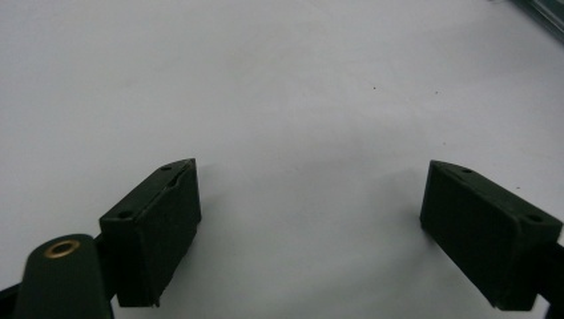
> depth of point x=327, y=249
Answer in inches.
Around 4.0 inches.
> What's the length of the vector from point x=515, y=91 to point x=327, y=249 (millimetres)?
Approximately 118 millimetres.
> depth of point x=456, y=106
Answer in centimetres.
Around 13.0 centimetres.
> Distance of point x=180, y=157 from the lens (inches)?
Looks like 4.6 inches.
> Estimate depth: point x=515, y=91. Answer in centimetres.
Depth: 13.4 centimetres.
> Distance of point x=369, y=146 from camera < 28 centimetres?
yes
